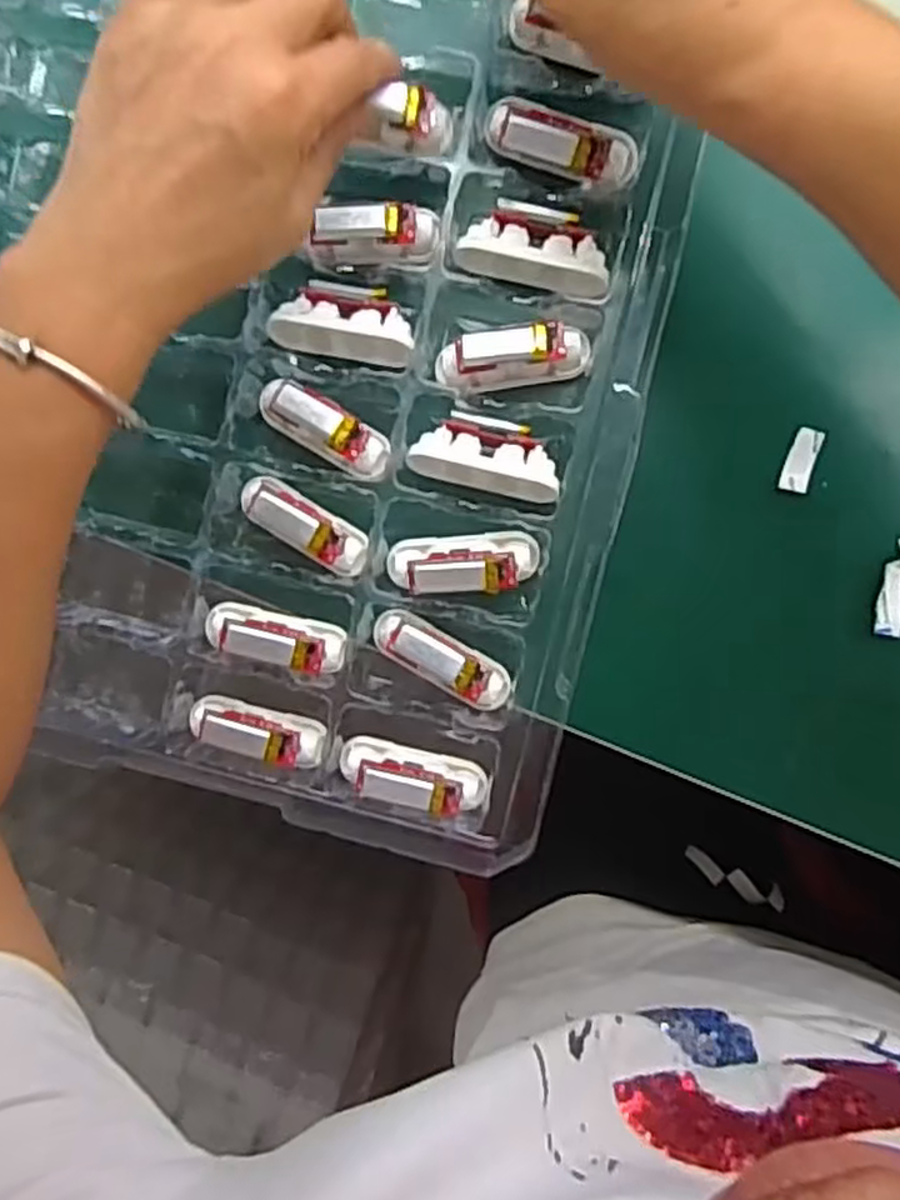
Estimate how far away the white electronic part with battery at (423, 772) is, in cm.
35.6
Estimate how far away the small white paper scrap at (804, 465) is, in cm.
34.3
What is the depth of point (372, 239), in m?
0.338
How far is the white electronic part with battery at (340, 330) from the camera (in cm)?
35.5
